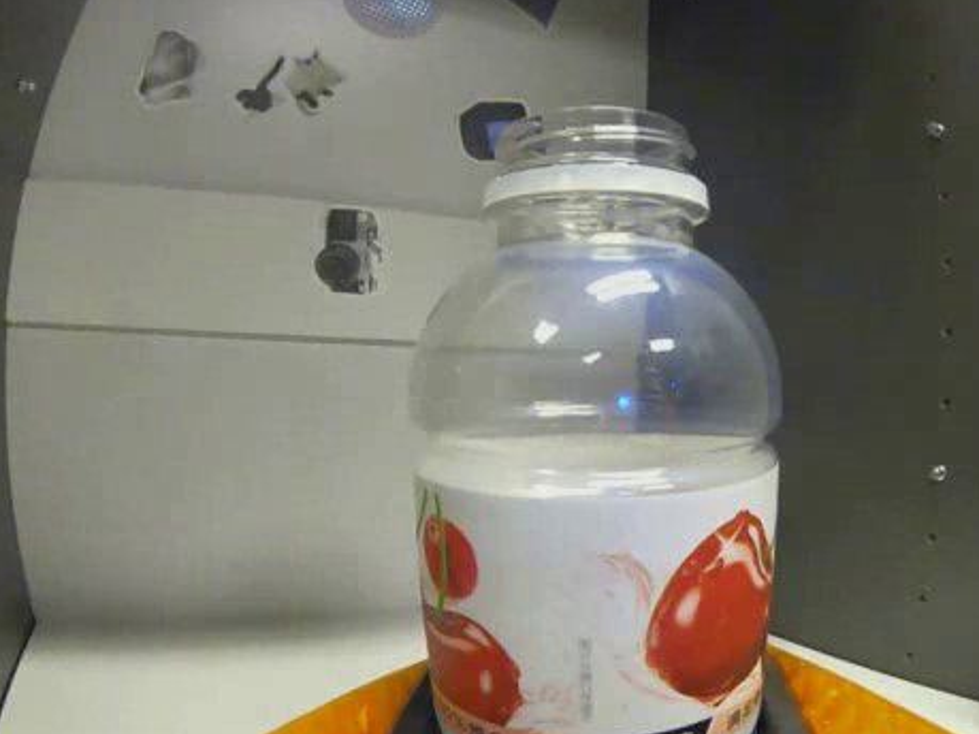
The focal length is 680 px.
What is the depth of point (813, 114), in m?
0.313
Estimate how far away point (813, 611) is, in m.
0.297
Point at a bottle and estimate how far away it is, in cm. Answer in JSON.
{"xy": [598, 515], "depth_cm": 9.1}
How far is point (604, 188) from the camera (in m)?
0.107
